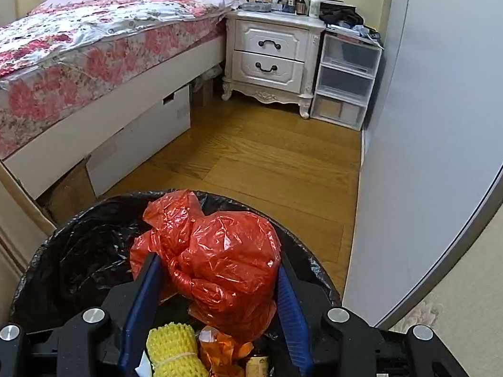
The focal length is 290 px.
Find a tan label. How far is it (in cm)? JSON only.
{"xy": [257, 366], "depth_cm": 24.8}
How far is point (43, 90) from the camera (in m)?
0.647
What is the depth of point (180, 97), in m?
1.321
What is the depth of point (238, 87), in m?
1.663
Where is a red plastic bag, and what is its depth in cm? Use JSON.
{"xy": [220, 259], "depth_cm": 10.6}
